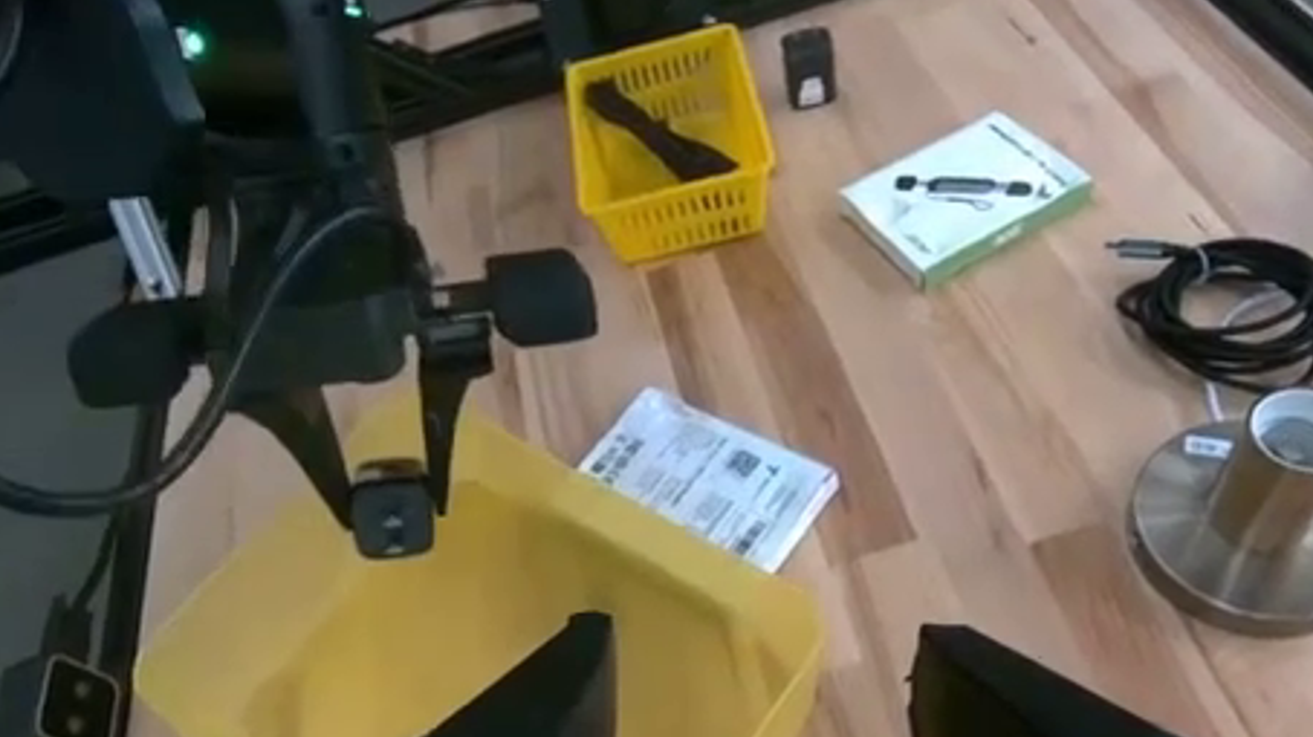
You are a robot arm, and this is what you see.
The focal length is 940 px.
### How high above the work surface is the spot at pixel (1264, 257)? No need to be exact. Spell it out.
Two centimetres.

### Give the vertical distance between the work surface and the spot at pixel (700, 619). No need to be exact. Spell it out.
Zero centimetres.

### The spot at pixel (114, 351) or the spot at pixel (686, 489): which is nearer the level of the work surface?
The spot at pixel (686, 489).

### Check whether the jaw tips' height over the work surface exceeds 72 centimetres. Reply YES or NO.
NO.

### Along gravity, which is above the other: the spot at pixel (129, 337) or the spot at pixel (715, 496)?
The spot at pixel (129, 337).

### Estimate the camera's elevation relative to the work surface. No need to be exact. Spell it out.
Forty centimetres.

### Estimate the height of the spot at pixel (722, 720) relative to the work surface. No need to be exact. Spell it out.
Zero centimetres.

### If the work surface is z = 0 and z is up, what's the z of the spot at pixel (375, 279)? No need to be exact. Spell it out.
Twenty-one centimetres.

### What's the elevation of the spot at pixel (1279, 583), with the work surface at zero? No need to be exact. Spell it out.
Two centimetres.

